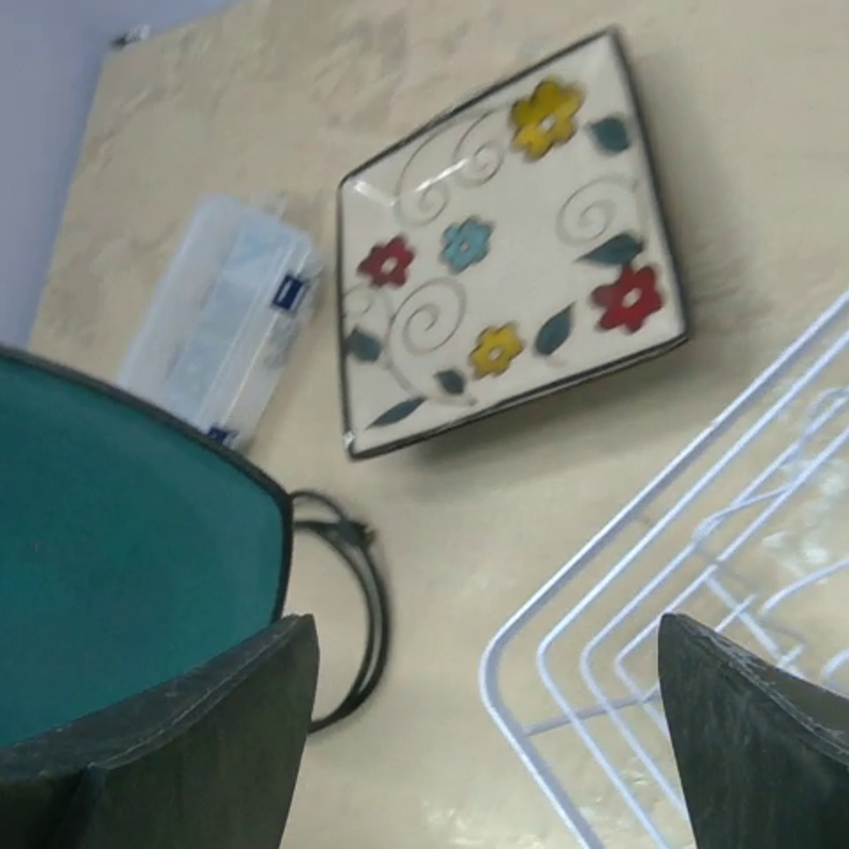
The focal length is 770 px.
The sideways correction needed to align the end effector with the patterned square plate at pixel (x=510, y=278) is 1.5 cm to the right.
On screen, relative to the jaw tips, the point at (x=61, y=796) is lower.
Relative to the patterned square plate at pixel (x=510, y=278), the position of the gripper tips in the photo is lower.
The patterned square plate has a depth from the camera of 43.6 cm.
